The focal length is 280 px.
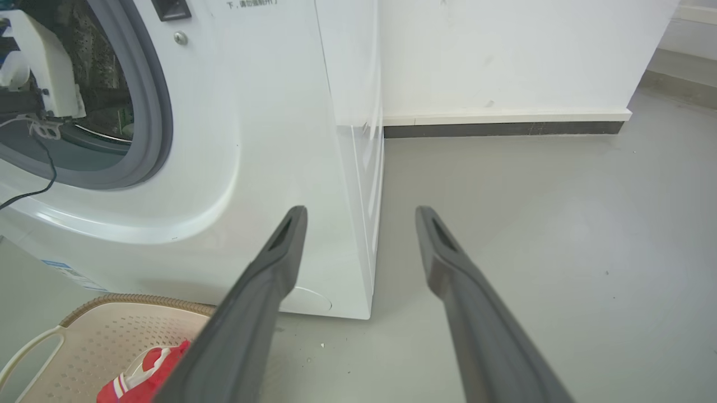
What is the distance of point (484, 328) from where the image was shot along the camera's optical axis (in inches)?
2.55

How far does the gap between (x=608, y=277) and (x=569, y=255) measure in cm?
7.1

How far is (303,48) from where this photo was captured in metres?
0.17

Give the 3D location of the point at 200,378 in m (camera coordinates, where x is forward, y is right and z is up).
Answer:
(0.052, -0.030, -0.035)

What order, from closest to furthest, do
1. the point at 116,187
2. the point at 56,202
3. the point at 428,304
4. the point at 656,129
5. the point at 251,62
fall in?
1. the point at 251,62
2. the point at 116,187
3. the point at 56,202
4. the point at 428,304
5. the point at 656,129

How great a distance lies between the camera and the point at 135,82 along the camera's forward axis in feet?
0.70

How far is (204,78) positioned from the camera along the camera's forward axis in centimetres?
20.7

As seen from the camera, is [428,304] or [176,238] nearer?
[176,238]

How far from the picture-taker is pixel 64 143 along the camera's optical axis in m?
0.35

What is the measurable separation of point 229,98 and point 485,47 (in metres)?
0.70

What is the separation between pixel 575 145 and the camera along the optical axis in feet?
2.50

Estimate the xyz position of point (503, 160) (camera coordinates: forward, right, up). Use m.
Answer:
(0.754, 0.408, 0.099)

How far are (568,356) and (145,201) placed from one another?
2.115ft

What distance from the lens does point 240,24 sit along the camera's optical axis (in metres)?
0.16

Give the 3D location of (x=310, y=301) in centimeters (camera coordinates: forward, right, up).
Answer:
(43.1, -7.2, -16.6)

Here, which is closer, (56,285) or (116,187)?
(116,187)

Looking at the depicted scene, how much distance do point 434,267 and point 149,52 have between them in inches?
9.80

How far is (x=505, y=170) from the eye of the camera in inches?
28.65

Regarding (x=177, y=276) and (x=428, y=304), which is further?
(x=428, y=304)

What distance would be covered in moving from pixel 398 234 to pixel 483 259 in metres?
0.18

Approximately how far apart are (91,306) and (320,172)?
442mm

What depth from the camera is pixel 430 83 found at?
30.08 inches

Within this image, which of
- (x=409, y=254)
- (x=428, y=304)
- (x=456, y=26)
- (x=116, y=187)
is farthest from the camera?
(x=456, y=26)
